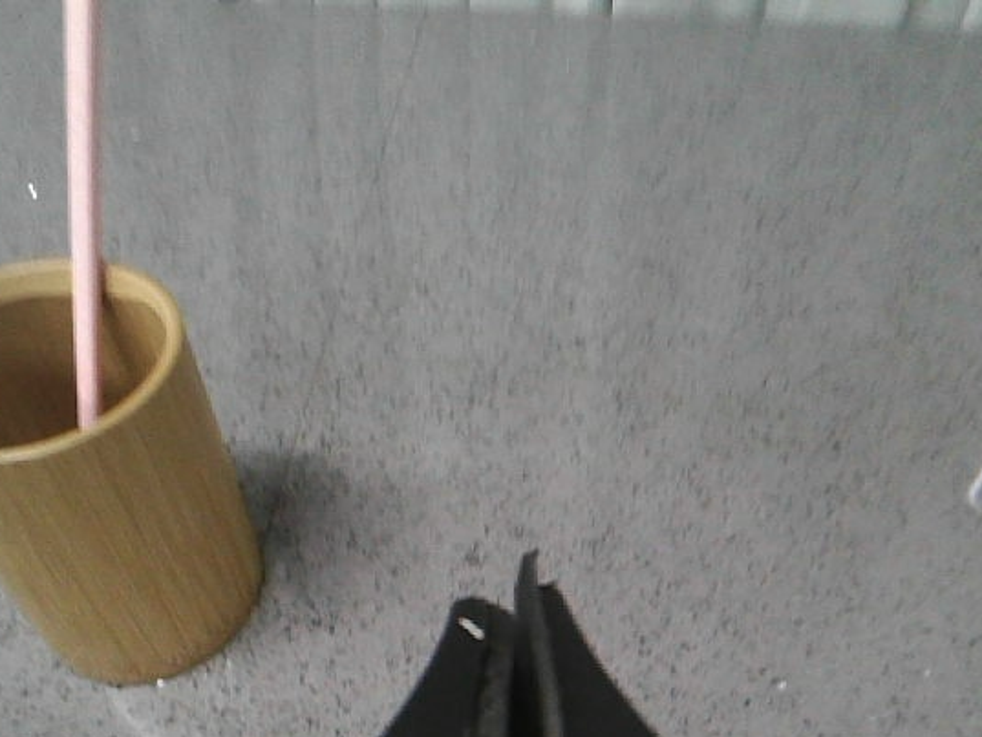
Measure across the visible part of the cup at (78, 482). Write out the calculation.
Actual size ≈ 14.7 cm
Edge pixels: (3, 265), (147, 681)
Size in the image = √((147 − 3)² + (681 − 265)²) = 440 px
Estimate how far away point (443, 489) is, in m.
0.380
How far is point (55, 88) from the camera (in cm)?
59.2
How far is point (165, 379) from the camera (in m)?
0.247
